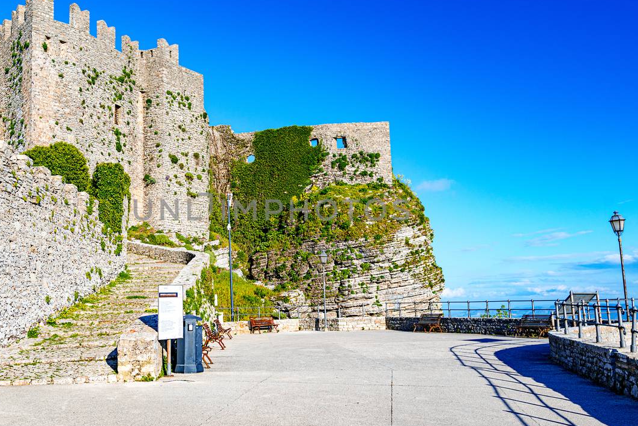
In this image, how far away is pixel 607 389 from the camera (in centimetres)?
1039

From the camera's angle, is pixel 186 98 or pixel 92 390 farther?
pixel 186 98

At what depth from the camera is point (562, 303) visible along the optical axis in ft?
58.9

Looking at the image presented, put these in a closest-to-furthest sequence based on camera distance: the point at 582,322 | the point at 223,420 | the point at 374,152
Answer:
1. the point at 223,420
2. the point at 582,322
3. the point at 374,152

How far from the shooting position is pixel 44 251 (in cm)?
1454

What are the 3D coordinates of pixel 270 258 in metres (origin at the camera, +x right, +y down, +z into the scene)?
(-3.10, 2.88, 38.13)

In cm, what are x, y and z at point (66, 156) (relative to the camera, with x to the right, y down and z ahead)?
(-1240, -278, 2886)

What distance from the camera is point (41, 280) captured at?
1419 cm

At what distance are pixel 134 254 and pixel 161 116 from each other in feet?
39.2

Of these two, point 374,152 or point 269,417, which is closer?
point 269,417

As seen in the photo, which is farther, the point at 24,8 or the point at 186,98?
the point at 186,98

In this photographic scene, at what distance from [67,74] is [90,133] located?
3.30m

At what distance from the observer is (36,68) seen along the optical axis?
3004 cm

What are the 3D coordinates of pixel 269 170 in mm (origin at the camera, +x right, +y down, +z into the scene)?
(-3682, -3079, 44129)

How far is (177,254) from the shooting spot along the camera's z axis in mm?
27174

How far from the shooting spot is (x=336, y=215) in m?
38.8

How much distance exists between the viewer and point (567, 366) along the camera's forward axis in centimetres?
1316

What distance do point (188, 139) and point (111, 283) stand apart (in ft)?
62.6

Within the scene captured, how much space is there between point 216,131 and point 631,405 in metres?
38.5

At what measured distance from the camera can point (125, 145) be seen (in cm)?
3473

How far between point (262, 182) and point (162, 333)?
3248cm

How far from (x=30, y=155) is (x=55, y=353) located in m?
19.0

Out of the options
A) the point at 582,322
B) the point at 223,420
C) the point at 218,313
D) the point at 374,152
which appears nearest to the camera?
the point at 223,420
